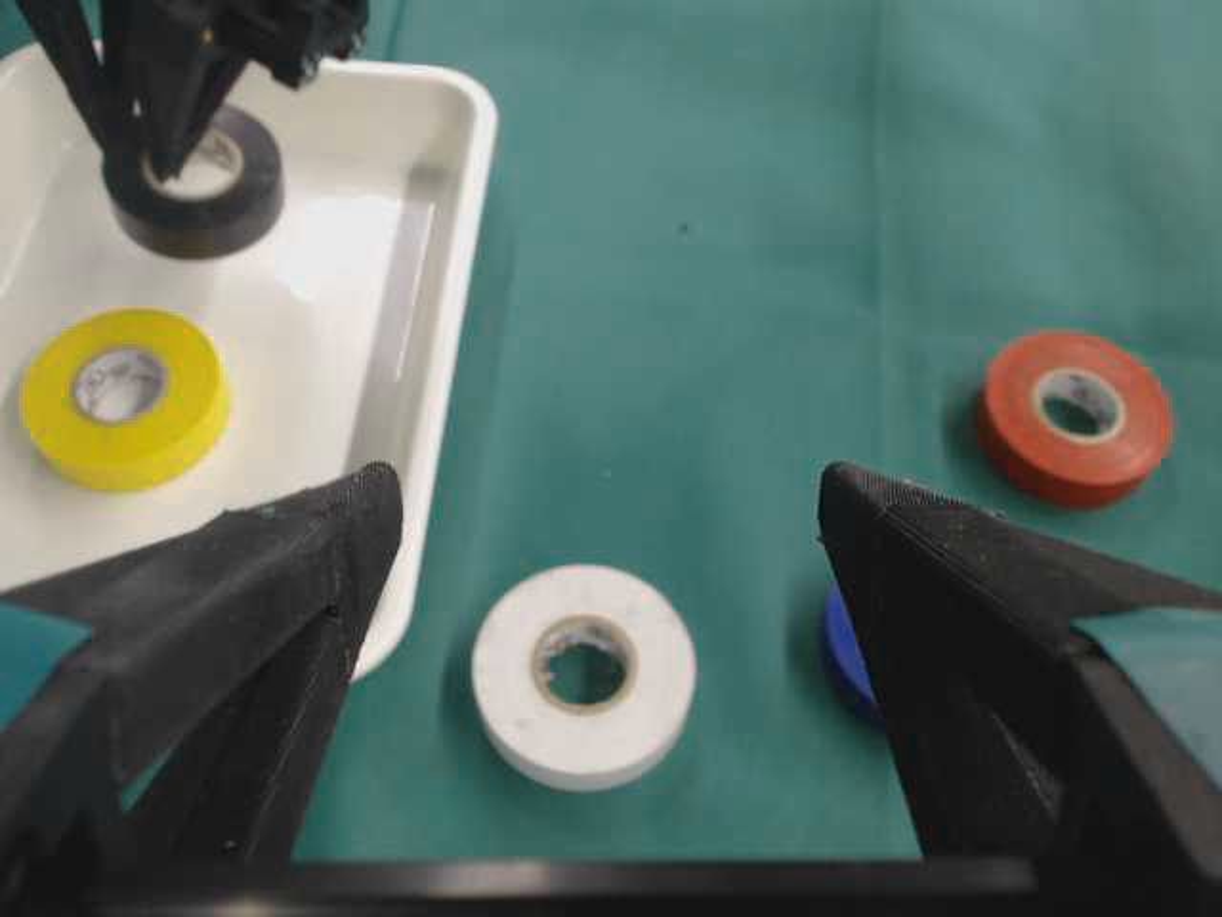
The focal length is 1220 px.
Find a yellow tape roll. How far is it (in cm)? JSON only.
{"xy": [125, 396], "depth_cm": 47.5}
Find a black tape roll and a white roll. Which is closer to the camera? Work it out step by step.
Black tape roll: at (180, 228), depth ≈ 45.8 cm
White roll: at (569, 746), depth ≈ 40.0 cm
Comparison: 40.0 < 45.8
Closer to the camera: white roll
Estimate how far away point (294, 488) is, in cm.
46.8
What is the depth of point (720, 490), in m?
0.475
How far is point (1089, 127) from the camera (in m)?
0.594
